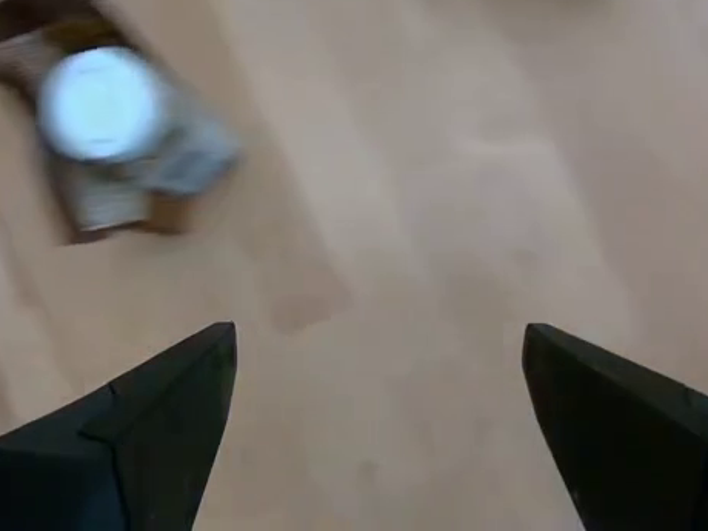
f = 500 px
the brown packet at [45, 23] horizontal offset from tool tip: left 5.0 in
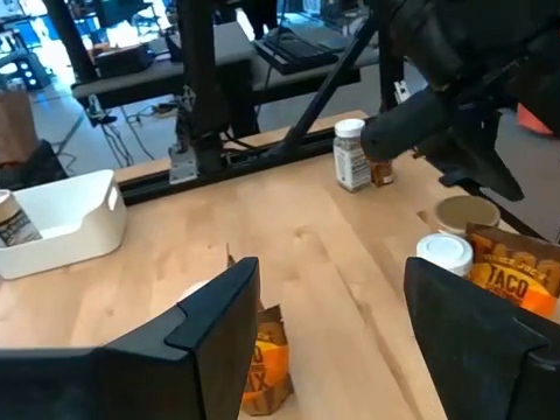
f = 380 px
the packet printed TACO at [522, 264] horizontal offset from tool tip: right 6.6 in
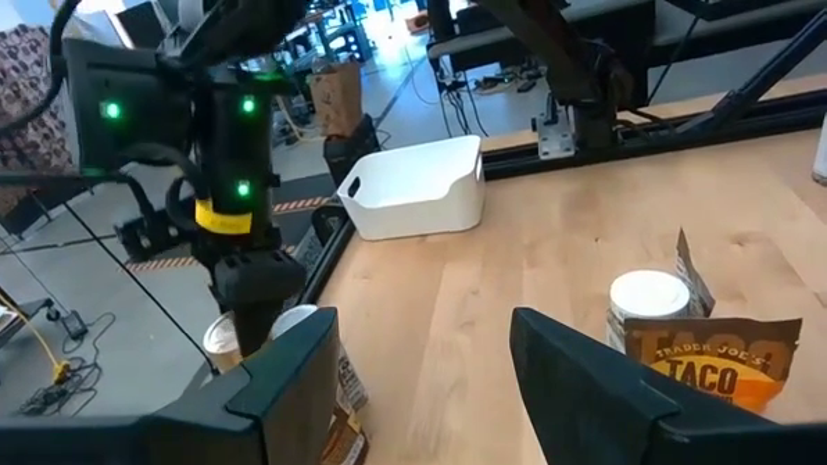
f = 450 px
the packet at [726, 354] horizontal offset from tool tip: right 6.9 in
